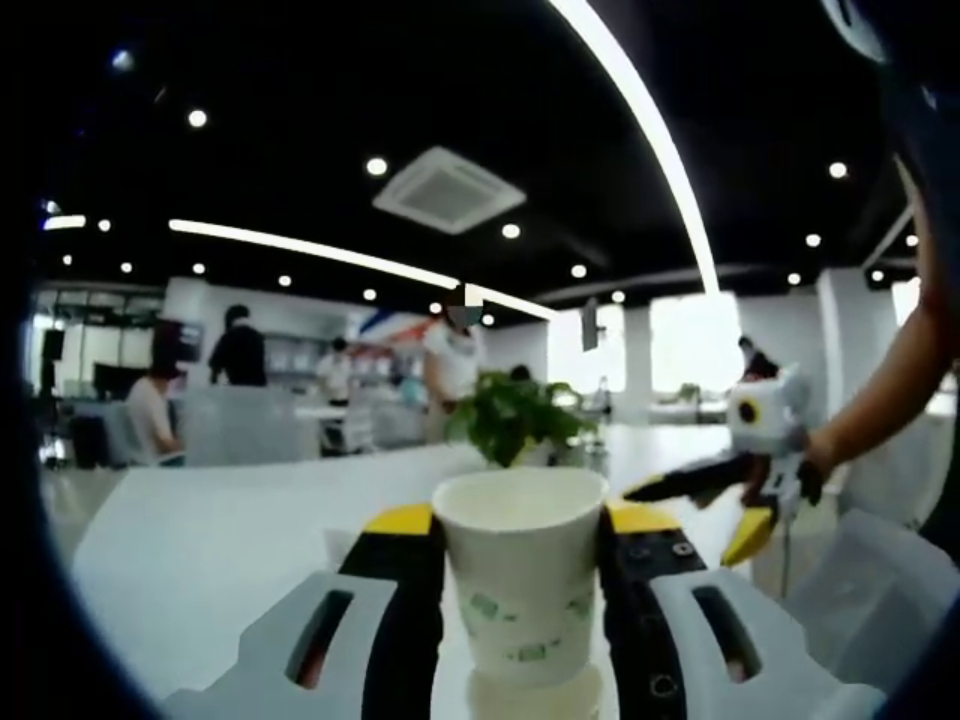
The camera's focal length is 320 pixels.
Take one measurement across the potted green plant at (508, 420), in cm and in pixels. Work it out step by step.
Actual size ≈ 33.7 cm
Opposite edges: (454, 411), (581, 433)
Apparent size = √((581 − 454)² + (433 − 411)²) = 129 px
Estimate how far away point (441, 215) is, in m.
2.49
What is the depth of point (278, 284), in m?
3.95
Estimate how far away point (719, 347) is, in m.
4.64
